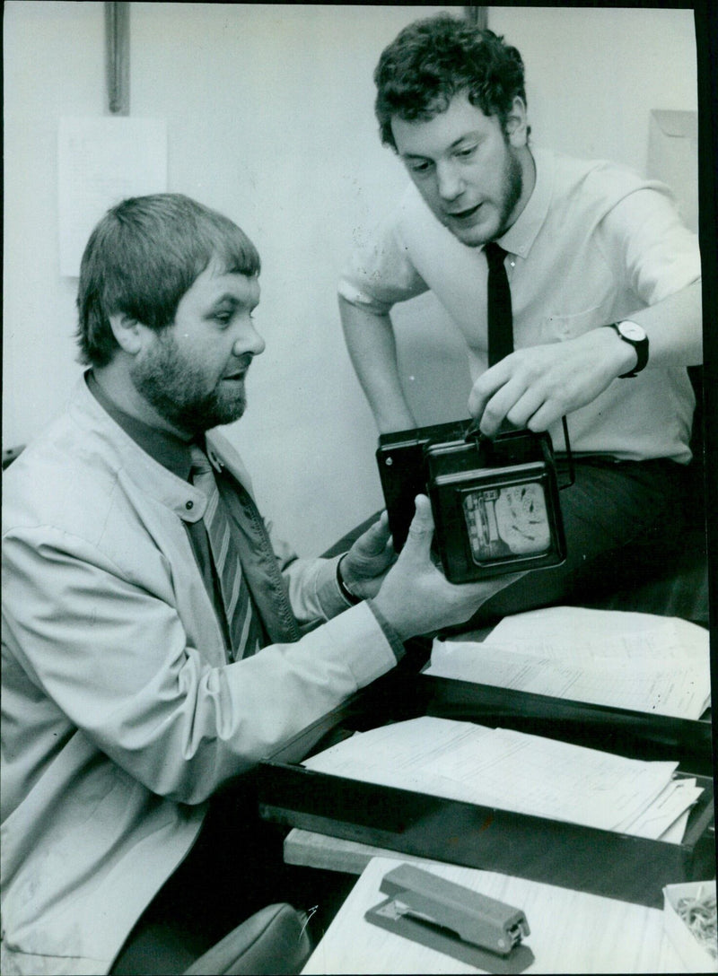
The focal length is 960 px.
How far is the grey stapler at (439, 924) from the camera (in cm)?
109.2
